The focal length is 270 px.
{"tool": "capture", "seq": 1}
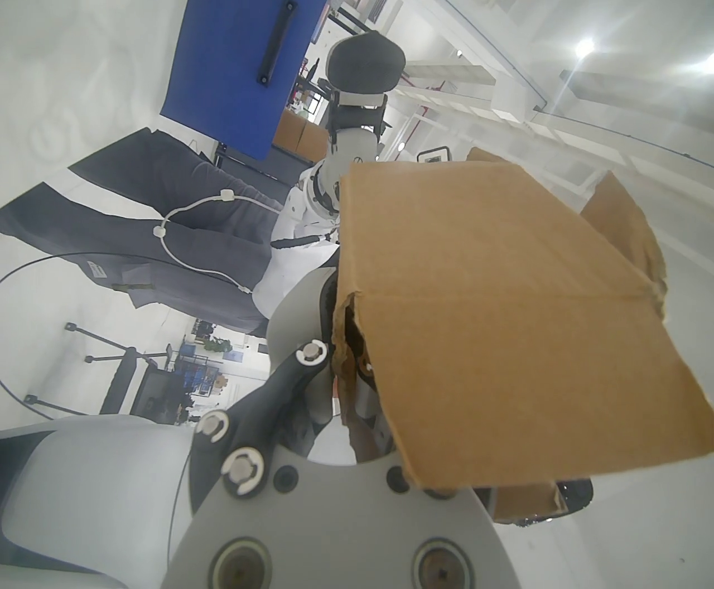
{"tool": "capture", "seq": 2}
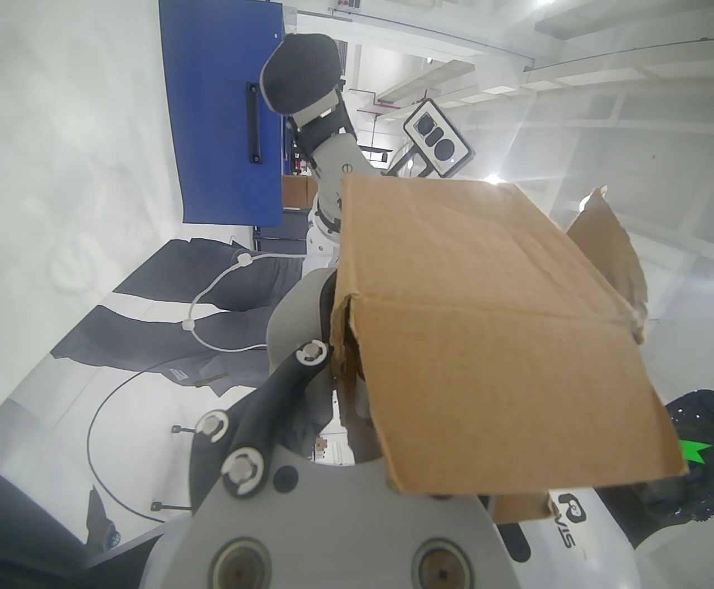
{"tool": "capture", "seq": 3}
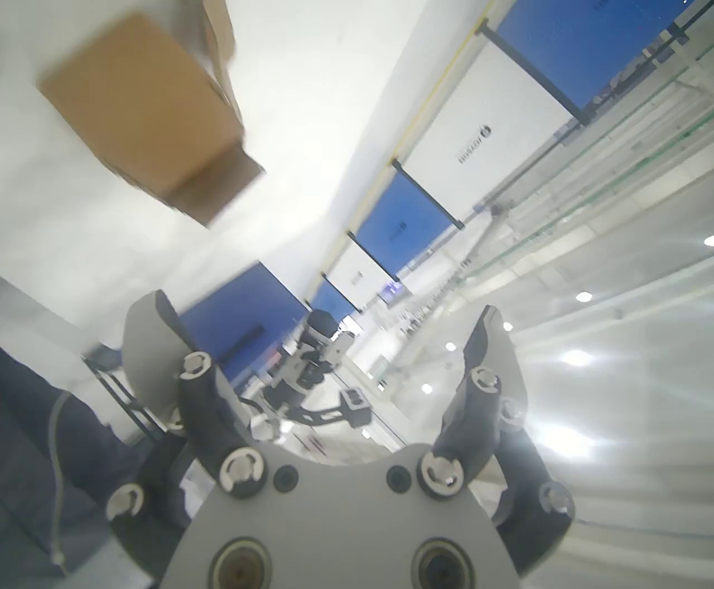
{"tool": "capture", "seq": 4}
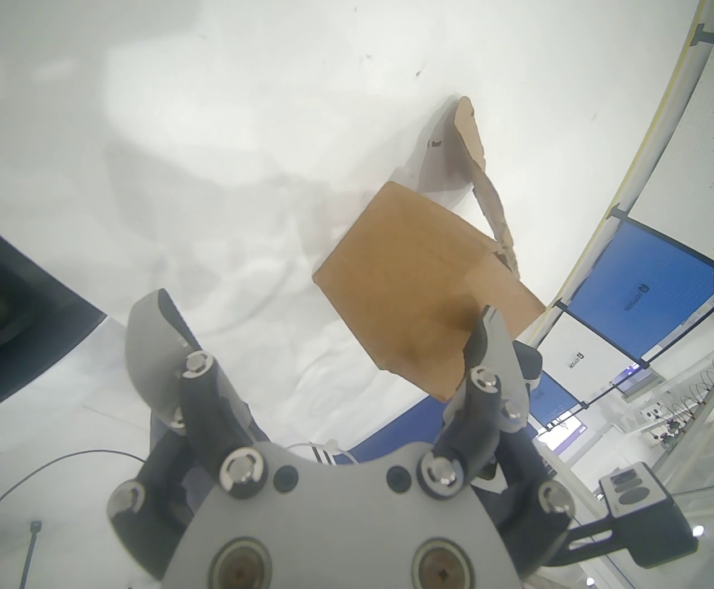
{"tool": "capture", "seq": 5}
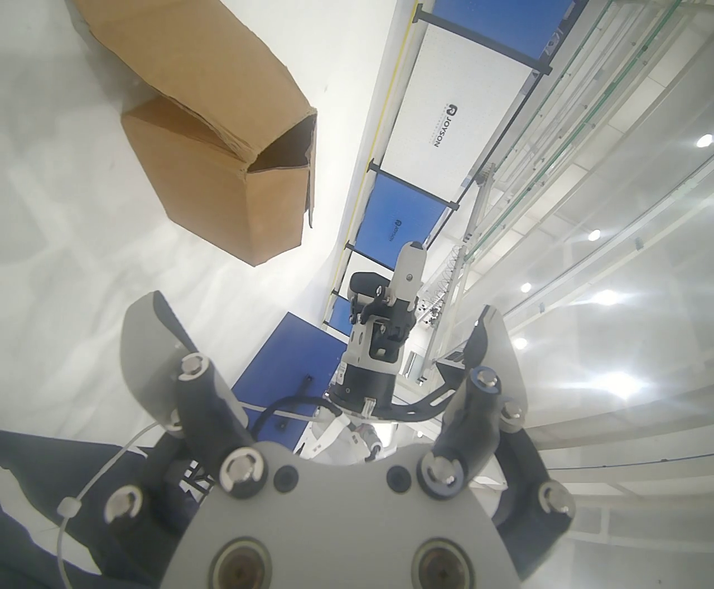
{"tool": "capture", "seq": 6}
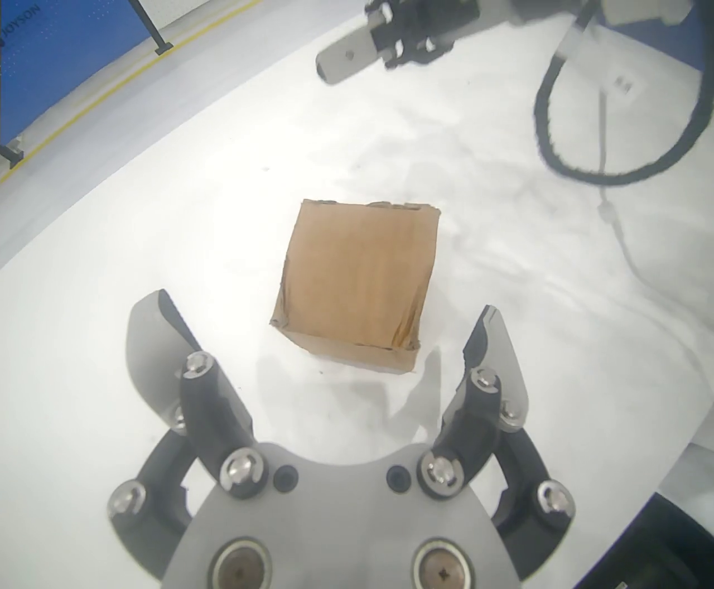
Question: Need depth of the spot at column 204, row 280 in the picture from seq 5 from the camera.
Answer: 0.286 metres

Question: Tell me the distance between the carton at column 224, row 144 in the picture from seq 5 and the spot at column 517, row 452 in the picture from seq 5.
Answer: 0.177 metres

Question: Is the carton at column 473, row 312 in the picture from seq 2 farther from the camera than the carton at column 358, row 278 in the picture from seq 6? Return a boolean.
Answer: False

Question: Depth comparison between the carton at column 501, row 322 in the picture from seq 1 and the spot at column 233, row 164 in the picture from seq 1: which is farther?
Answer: The spot at column 233, row 164 in the picture from seq 1

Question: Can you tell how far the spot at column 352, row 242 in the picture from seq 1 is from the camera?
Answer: 0.096 metres

